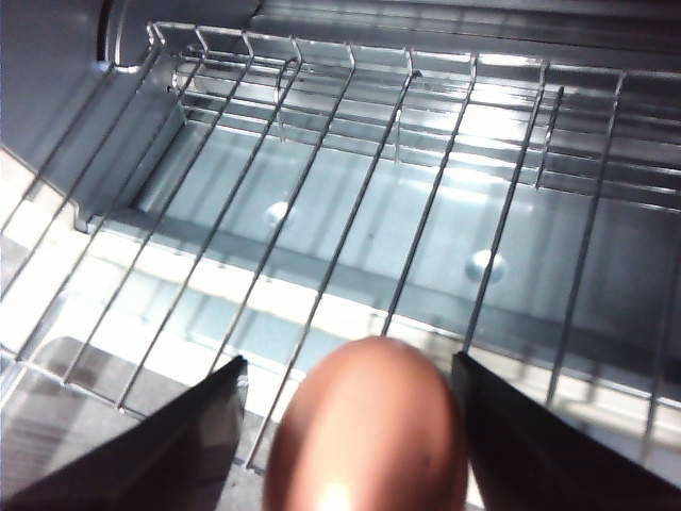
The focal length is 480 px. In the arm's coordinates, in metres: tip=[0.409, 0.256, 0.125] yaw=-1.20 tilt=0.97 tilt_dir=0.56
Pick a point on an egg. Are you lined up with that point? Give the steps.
Egg: pixel (369, 439)
Going straight down, the gripper lands at: (352, 369)
Error right in the picture ~ 0.010 m
Error up in the picture ~ -0.022 m
Picture right, in the arm's axes = (cos(yaw), sin(yaw)) = (cos(-1.20), sin(-1.20)) = (0.362, -0.932)
Picture up, in the arm's axes = (-sin(yaw), cos(yaw)) = (0.932, 0.362)
Move = error right * picture right + error up * picture up = 0.010 * (0.362, -0.932) + (-0.022) * (0.932, 0.362) = (-0.017, -0.017) m
Target = tip + move = (0.409, 0.256) + (-0.017, -0.017) = (0.392, 0.239) m
Distance to move = sqrt((-0.017)**2 + (-0.017)**2) = 0.024 m
Lined up (within 0.02 m)? 0.024 >= 0.02, so no
